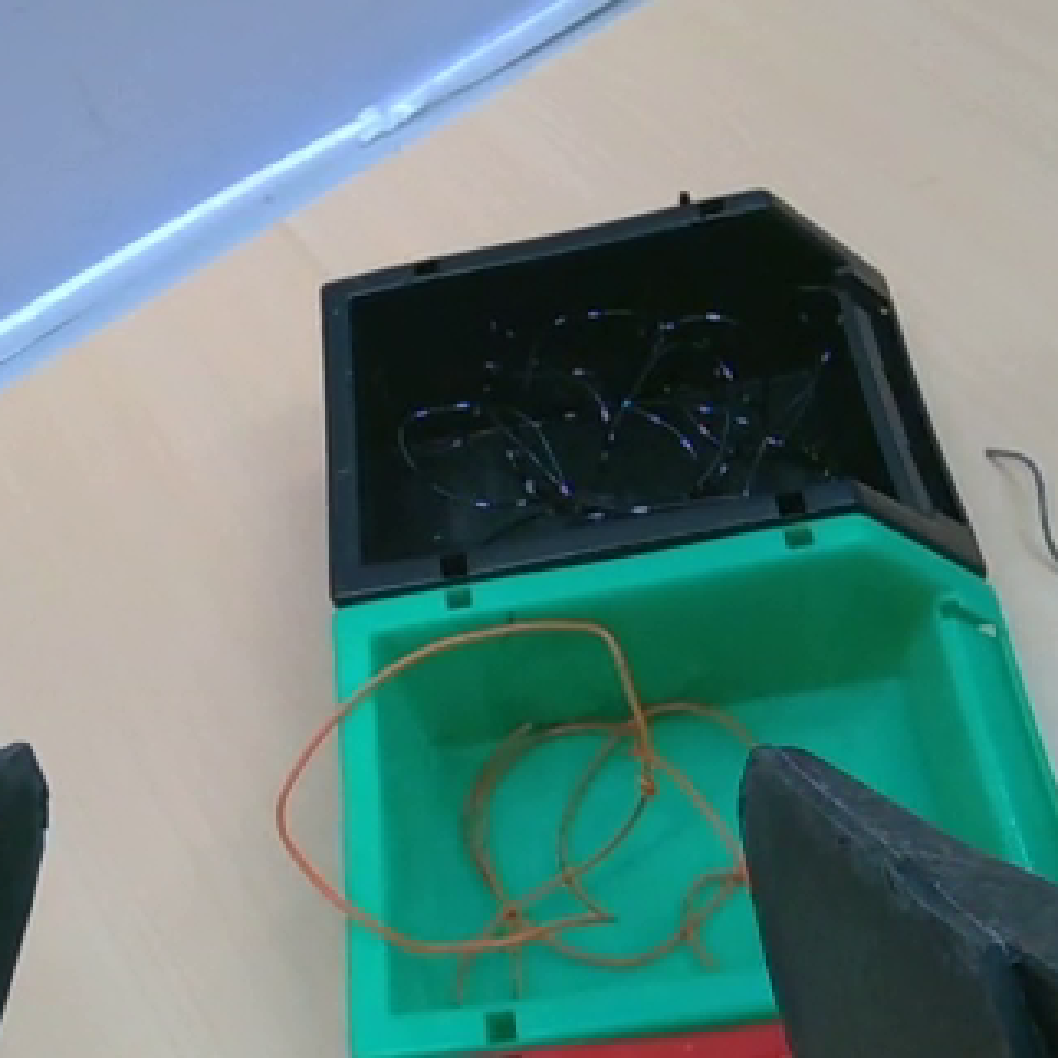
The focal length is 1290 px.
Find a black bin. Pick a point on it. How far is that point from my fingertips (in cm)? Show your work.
Where the fingertips would meet: pixel (389, 770), depth: about 14.9 cm
Black bin: pixel (681, 372), depth: about 42.6 cm
Forward = object depth - fingertip depth = 42.6 - 14.9 = 27.7 cm
Right of the fingertips: about 8.6 cm
Down from the fingertips: about -10.1 cm
Straight-line distance = sqrt(forward^2 + right^2 + down^2) = sqrt(27.7^2 + 8.6^2 + (-10.1)^2) = 30.7 cm
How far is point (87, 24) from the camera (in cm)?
47.2
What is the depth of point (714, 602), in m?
0.339
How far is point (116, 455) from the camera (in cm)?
48.8
